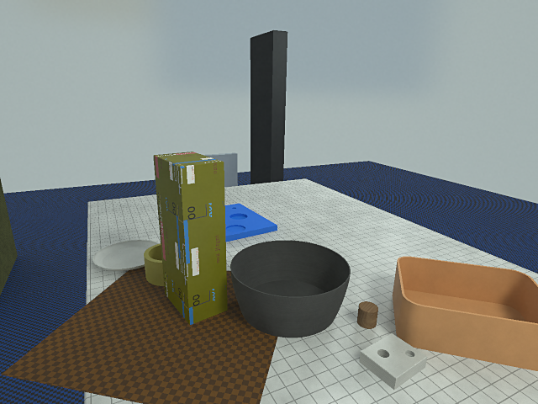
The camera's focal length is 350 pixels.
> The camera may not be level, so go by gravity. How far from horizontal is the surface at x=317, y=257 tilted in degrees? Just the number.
81
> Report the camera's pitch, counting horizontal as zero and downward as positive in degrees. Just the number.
17
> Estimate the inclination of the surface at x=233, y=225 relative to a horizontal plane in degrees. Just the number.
6
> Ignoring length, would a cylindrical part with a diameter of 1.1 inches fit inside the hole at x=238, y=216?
Yes
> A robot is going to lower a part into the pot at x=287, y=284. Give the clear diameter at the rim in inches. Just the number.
7.4
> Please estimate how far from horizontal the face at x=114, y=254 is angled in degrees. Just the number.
2
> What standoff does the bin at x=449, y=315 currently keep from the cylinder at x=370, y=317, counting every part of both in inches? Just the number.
1.1
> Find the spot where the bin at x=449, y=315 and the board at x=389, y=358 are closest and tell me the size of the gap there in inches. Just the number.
0.7
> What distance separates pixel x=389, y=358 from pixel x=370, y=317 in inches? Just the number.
3.2
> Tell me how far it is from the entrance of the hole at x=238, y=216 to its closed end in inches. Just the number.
0.3
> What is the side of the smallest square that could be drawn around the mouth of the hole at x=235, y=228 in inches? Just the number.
2.0
